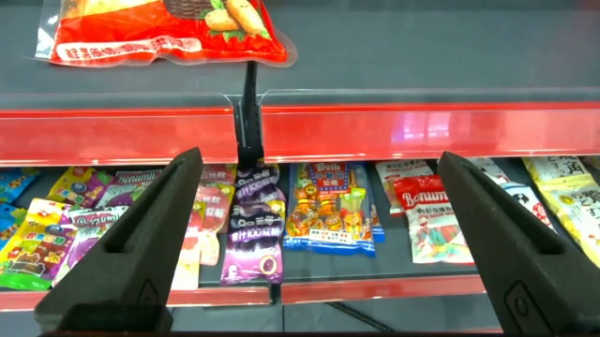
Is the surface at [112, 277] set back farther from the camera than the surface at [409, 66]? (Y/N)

N

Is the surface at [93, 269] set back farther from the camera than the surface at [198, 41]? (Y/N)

N

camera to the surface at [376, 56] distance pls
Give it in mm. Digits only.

243

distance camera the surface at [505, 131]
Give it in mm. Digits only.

217

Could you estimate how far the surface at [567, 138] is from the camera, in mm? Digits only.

222

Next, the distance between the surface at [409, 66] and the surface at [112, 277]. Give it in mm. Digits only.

234

